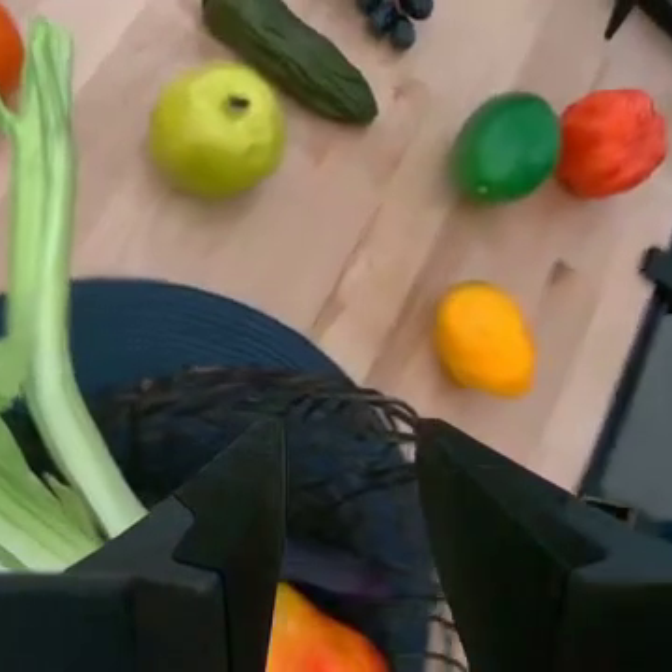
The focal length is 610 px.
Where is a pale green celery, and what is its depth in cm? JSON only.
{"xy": [36, 129], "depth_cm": 18.2}
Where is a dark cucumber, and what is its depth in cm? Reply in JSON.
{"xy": [284, 58], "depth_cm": 36.6}
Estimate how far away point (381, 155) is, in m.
0.410
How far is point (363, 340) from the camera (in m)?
0.390
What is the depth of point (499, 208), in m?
0.438
